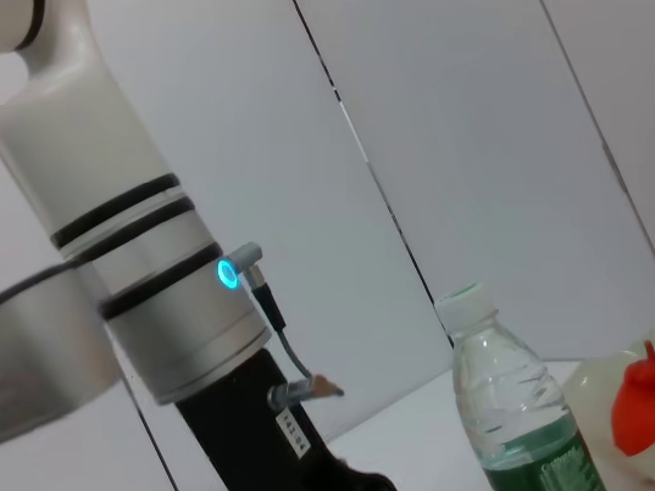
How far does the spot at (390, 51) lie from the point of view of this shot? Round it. Roughly 0.86 meters
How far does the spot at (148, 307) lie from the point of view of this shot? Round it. Roughly 0.35 meters
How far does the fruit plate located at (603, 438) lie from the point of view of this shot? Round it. Roughly 0.52 meters
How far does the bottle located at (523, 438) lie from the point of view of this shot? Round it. Roughly 0.40 meters
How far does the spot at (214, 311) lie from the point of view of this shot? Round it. Roughly 0.36 meters
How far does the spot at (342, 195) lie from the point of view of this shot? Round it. Roughly 0.99 meters
